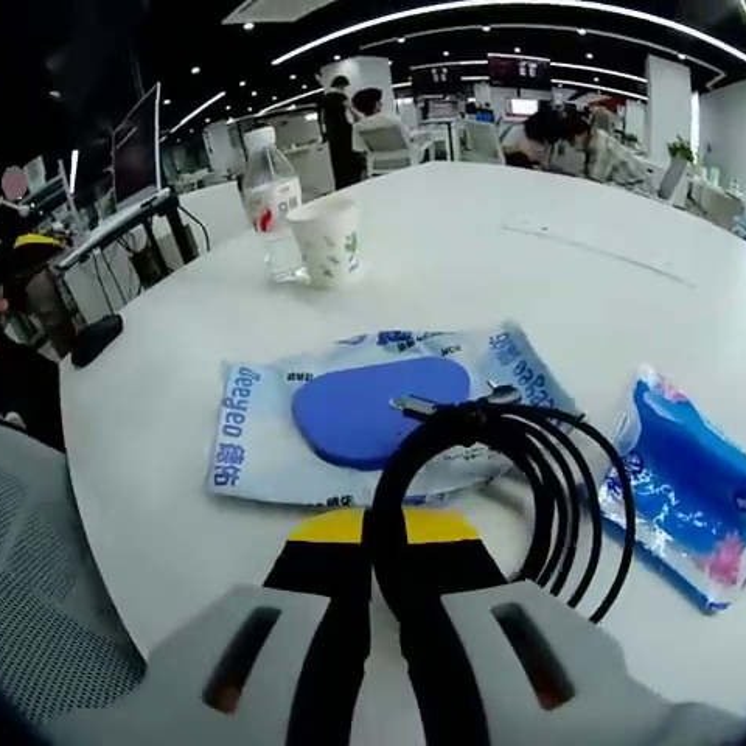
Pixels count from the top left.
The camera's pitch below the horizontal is 43 deg.
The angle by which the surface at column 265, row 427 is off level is 22 deg.
